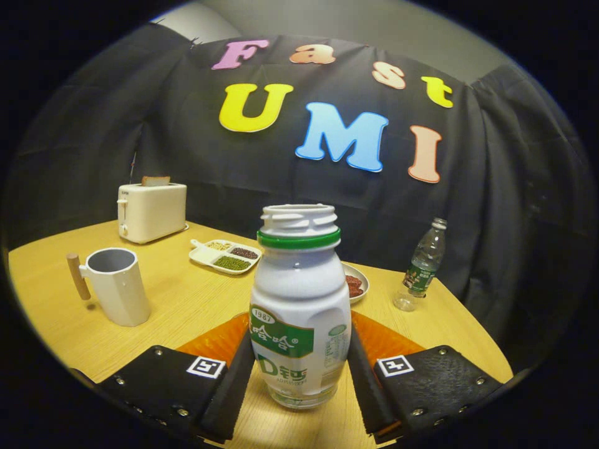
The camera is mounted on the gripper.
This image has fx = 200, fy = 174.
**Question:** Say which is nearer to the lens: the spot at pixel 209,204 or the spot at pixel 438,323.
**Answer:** spot at pixel 438,323

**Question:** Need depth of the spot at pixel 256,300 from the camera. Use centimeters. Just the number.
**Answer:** 9.0

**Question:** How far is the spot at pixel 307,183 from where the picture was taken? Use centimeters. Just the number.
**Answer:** 76.0

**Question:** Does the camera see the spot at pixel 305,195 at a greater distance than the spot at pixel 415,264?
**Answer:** yes

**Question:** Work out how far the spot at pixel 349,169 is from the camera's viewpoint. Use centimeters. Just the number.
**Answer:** 73.7

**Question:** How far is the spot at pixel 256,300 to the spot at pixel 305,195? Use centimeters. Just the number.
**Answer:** 69.9

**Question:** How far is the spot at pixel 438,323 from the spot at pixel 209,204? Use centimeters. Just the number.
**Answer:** 90.1

